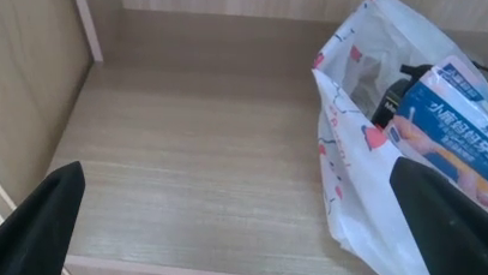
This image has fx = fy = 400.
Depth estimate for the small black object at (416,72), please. 16.8 inches
